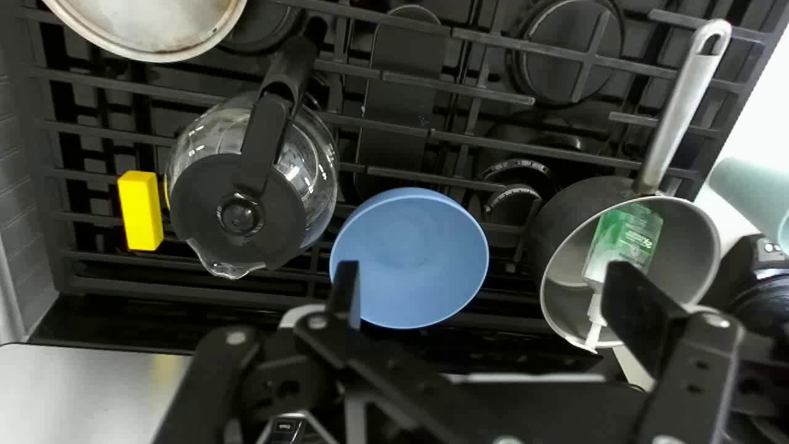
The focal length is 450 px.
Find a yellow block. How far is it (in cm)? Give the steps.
Position in the image: (140, 211)
Edge pixels: (135, 170), (145, 249)
Size in the image = sqrt((145 - 135)^2 + (249 - 170)^2) = 80 px
Real size ≈ 8.4 cm
Depth = focal length * real size / size in the image = 450 * 8.4 / 80 = 47.2 cm
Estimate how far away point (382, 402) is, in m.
0.087
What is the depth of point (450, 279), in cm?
53.0
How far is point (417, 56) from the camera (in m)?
0.441
